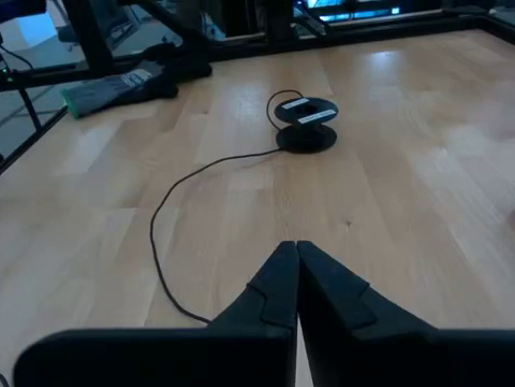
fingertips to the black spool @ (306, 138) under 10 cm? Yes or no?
no
